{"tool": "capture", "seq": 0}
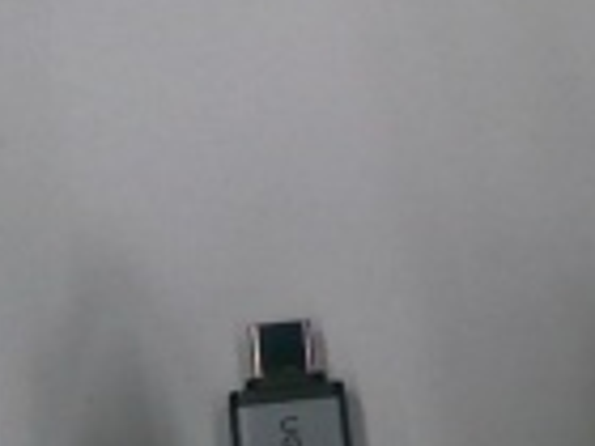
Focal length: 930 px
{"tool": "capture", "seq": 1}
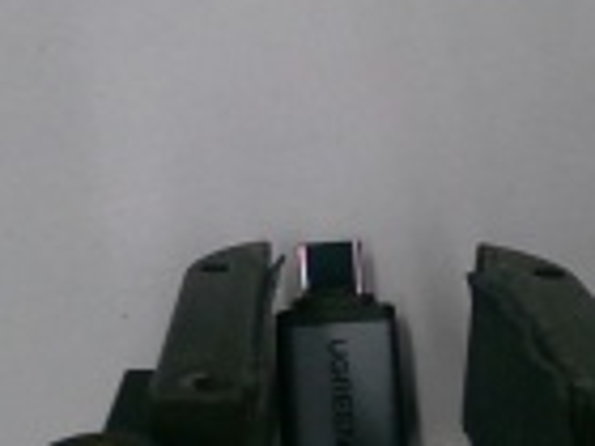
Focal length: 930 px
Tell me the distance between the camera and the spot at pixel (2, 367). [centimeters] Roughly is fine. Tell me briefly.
About 11 centimeters.

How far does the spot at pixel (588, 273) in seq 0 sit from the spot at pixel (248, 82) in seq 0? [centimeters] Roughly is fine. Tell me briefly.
Looks like 5 centimeters.

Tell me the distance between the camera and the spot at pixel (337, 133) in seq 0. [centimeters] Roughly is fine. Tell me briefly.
It's roughly 13 centimeters from the lens.

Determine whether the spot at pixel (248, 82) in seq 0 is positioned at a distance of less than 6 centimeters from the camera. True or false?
False

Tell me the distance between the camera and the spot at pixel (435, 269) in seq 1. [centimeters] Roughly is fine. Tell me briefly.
I'd estimate 12 centimeters.

